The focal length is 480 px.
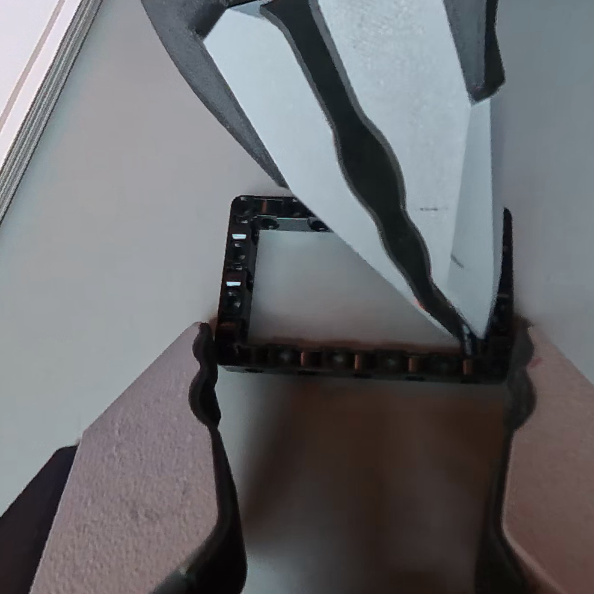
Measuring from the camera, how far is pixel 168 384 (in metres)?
0.107

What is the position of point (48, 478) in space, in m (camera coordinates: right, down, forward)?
(-0.041, 0.032, 0.084)

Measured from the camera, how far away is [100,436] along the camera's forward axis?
0.093 m

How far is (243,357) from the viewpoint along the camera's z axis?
0.477 feet

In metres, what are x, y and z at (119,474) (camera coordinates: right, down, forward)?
(-0.030, 0.031, 0.083)

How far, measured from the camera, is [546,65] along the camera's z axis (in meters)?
0.176

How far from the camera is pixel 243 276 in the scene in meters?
0.155

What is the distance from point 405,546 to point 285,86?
12.3 cm

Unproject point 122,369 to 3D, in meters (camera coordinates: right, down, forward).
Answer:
(-0.052, 0.025, 0.156)

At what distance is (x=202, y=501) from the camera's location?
2.99 inches

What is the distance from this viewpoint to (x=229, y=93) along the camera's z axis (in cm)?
13.7

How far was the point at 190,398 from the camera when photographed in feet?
0.331

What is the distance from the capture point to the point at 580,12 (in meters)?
0.182

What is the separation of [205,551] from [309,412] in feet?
0.255
